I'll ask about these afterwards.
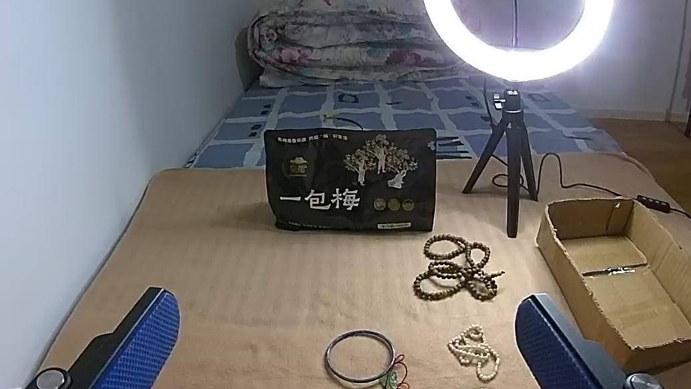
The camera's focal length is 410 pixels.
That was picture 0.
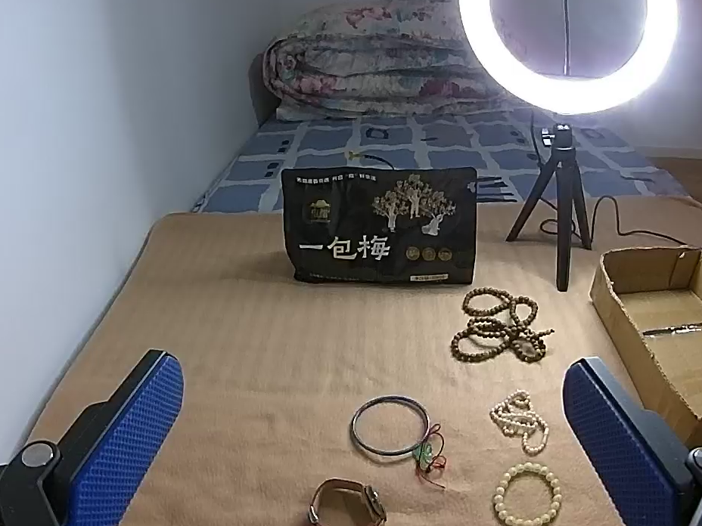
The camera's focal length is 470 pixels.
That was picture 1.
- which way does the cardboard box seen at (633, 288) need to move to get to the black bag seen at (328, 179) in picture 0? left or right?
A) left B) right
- A
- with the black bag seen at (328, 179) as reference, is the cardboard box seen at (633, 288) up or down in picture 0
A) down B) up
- A
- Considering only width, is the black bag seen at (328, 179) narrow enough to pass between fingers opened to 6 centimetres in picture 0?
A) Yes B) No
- B
